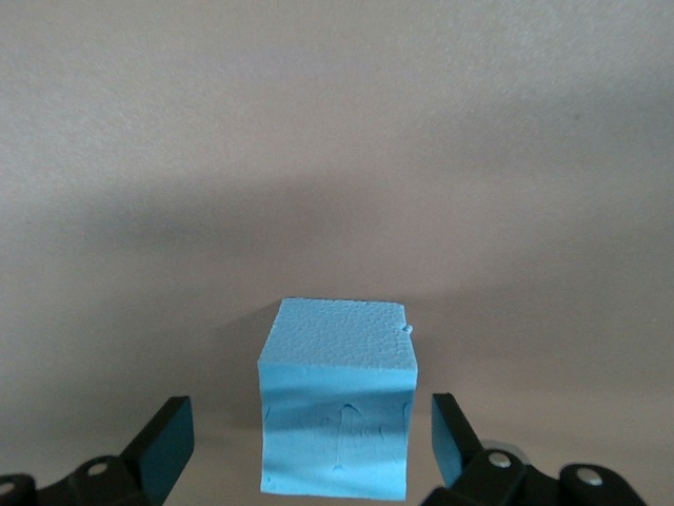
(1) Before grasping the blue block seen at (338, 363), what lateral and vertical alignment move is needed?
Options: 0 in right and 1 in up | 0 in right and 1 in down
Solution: 0 in right and 1 in up
